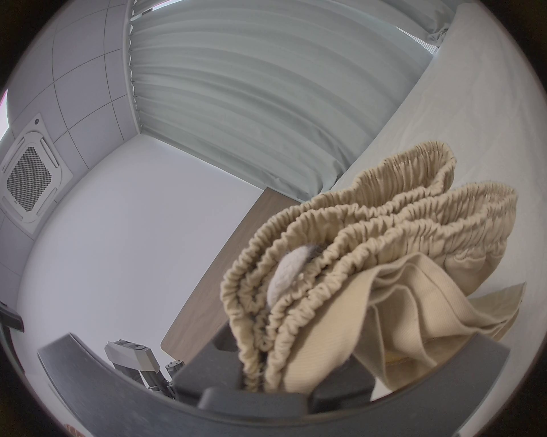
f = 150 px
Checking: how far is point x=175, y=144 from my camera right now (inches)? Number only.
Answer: 54.7
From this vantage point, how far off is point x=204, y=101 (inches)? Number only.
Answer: 37.4
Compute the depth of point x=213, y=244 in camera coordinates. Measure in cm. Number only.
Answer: 101.7
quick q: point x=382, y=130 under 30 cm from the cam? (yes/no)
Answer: No.
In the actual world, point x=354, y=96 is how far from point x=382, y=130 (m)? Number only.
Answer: 0.246
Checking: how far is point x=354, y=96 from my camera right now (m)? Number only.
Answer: 0.601
